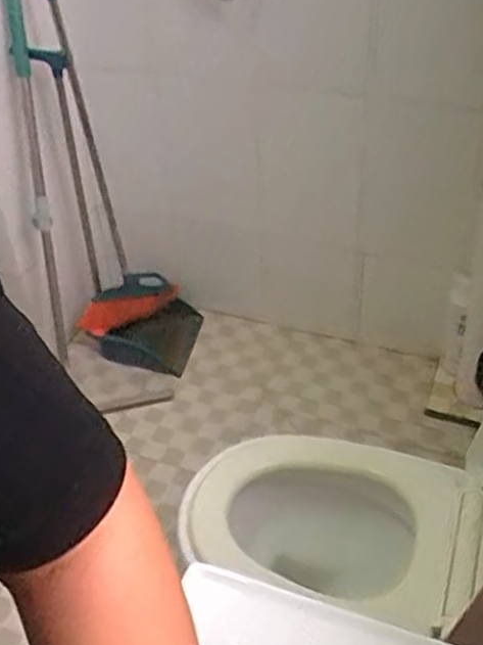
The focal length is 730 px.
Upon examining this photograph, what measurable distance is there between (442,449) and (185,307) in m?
0.771

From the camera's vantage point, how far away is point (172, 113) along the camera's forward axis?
1805 mm

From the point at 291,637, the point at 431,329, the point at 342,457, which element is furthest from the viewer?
the point at 431,329

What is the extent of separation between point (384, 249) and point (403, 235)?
0.284ft

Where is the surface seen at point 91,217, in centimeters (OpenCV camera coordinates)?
(-37.3, -26.2, 182.0)

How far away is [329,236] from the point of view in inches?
71.92

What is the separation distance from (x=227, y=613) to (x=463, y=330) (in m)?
1.349

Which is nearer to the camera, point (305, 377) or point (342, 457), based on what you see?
point (342, 457)

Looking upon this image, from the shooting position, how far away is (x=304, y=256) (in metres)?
1.897

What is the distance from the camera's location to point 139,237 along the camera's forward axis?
2.039 m

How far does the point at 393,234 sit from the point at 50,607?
146.3 centimetres

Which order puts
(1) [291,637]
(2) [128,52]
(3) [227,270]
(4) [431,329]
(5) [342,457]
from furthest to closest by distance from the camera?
(3) [227,270]
(4) [431,329]
(2) [128,52]
(5) [342,457]
(1) [291,637]

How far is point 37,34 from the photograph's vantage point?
148.8 cm

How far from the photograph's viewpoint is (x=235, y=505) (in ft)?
4.025

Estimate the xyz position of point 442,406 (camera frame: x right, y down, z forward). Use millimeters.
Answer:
(475, 197, 1730)

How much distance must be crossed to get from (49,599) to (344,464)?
35.23 inches

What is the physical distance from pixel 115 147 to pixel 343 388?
2.832 ft

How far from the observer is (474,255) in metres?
1.603

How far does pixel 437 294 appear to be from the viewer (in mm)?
1744

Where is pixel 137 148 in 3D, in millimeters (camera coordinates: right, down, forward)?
(-273, -456, 1910)

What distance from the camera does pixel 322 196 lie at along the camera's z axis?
175.2cm

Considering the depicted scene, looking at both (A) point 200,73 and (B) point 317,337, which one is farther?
(B) point 317,337

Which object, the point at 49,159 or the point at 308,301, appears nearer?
the point at 49,159
